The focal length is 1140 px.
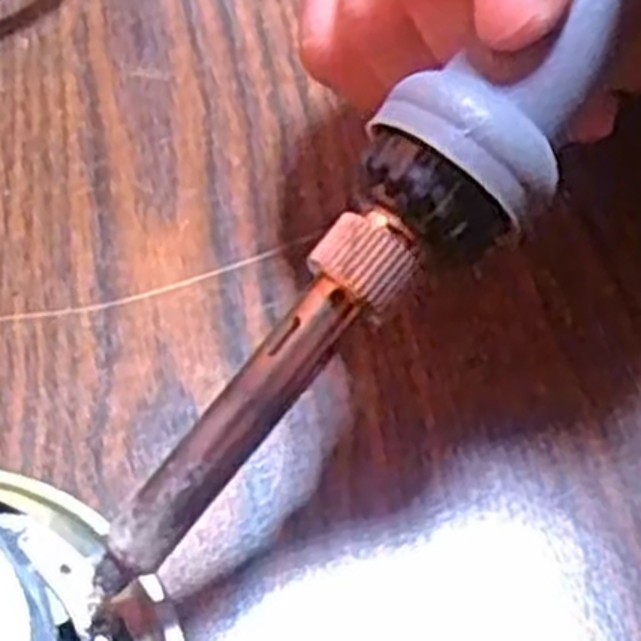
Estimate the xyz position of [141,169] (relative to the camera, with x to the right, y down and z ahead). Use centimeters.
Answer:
(-3.4, -2.8, 21.0)

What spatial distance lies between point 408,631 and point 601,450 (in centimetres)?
4.2

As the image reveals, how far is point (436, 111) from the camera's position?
136 mm

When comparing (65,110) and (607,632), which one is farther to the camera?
(65,110)

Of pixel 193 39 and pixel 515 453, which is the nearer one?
pixel 515 453

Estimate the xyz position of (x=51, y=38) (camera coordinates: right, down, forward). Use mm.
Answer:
(-57, -60, 233)

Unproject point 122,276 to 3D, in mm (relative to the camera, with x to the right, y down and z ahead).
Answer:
(-34, -8, 194)

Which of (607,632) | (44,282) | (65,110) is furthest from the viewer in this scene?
(65,110)

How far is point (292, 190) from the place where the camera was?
0.685 ft

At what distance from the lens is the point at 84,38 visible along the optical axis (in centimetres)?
23.5

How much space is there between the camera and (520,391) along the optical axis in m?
0.183

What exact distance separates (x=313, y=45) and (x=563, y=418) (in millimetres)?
69

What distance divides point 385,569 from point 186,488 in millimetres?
39

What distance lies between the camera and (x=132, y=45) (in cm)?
23.4

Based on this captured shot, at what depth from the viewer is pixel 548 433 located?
0.179 metres

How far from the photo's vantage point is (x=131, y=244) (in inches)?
7.81

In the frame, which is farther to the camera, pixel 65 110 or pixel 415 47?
pixel 65 110

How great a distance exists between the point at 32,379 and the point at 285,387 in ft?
0.186

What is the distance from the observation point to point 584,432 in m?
0.180

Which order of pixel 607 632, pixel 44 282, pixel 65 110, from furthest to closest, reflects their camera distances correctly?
pixel 65 110
pixel 44 282
pixel 607 632

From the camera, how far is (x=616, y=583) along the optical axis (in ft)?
0.539

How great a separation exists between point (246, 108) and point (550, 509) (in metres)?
0.099

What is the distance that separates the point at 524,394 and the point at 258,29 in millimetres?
102
